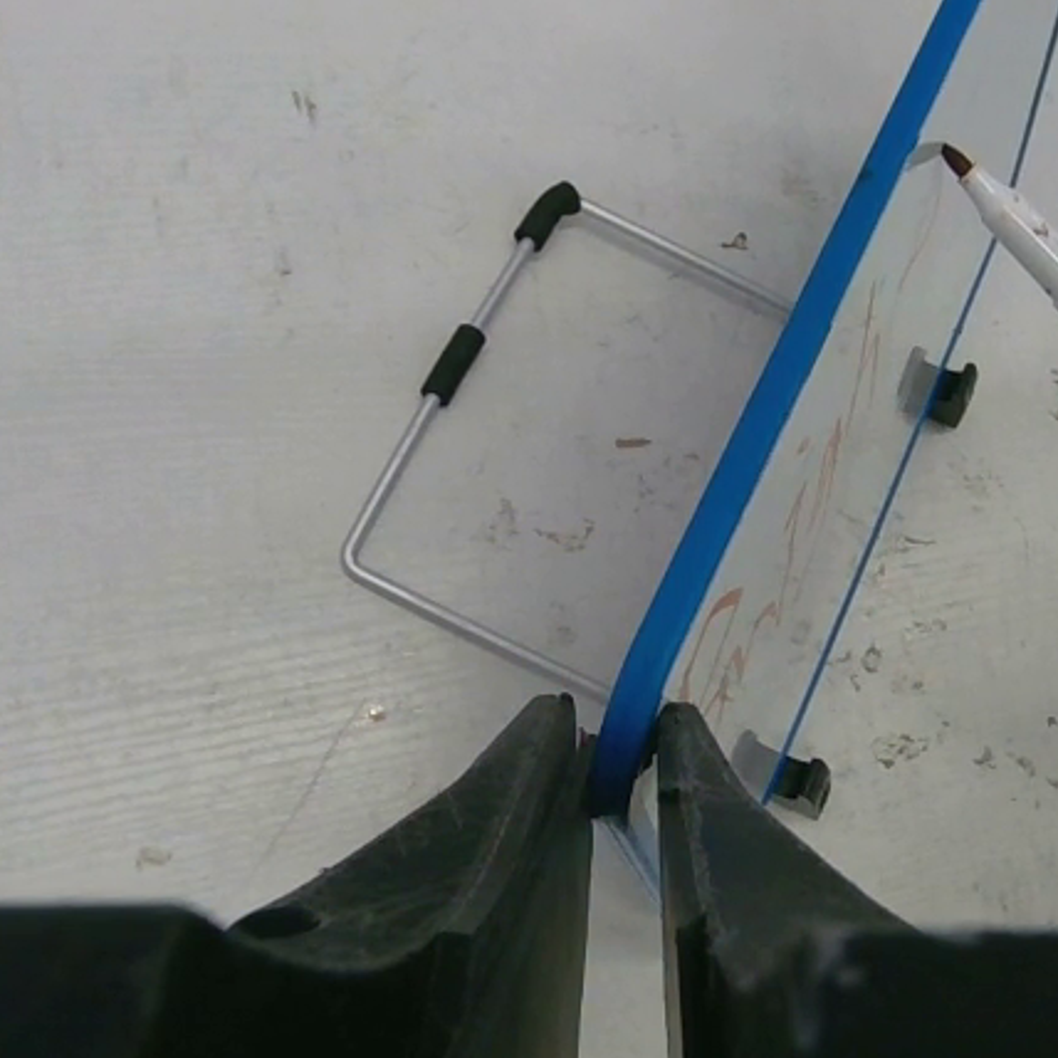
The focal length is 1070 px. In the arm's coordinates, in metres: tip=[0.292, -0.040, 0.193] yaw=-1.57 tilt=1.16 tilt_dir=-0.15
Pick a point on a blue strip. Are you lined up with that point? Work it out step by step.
Blue strip: at (678, 599)
Where the gripper would land if lowered vertically: (440, 800)
Error right in the image ≈ 0.001 m
Error up in the image ≈ 0.013 m
Image right, in the arm's axes = (cos(yaw), sin(yaw)) = (cos(-1.57), sin(-1.57)) = (0.001, -1.000)
Image up, in the arm's axes = (-sin(yaw), cos(yaw)) = (1.000, 0.001)
Move = error right × image right + error up × image up = 0.001 × (0.001, -1.000) + 0.013 × (1.000, 0.001) = (0.013, -0.001) m
New position = tip + move = (0.292, -0.040) + (0.013, -0.001) = (0.305, -0.041) m
Distance to move = √(0.013² + (-0.001)²) = 0.013 m
Lined up (within 0.02 m)? 0.013 < 0.02, so yes
